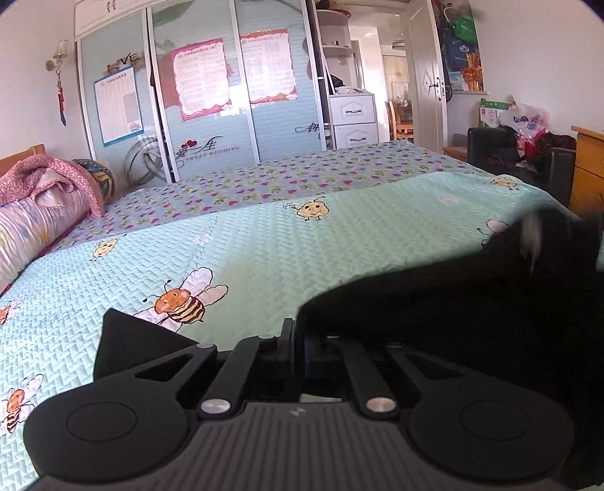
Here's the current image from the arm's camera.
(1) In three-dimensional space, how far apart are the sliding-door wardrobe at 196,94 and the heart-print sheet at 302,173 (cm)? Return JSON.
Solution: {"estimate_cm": 150.4}
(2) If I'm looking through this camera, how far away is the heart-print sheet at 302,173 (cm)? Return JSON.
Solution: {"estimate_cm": 99.8}
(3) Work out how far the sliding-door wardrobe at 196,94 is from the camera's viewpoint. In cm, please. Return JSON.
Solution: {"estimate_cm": 183.2}
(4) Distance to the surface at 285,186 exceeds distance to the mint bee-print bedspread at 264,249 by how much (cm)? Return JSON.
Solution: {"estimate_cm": 37.7}
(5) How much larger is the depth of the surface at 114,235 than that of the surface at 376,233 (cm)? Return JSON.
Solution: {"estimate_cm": 22.6}
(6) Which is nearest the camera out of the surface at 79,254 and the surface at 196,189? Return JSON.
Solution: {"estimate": "surface at 79,254"}
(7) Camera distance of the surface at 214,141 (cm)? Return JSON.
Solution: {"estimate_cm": 203.7}
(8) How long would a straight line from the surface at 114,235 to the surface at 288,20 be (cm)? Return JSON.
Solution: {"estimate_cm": 208.4}
